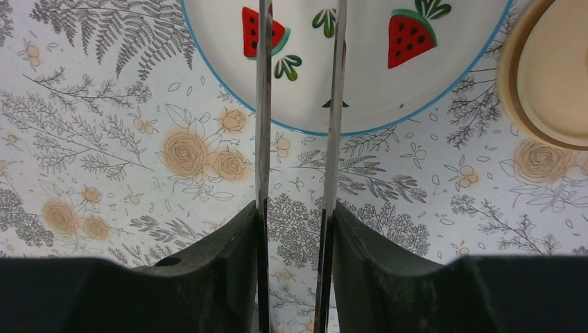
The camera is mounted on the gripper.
**Pushed sideways the long way to the frame's border, which border does the beige round disc at [548, 69] hit, left or right?**
Left

**Suppose a camera move to centre the beige round disc at [548, 69] is too large. Which side of centre will the beige round disc at [548, 69] end up on, left or right?**
Left

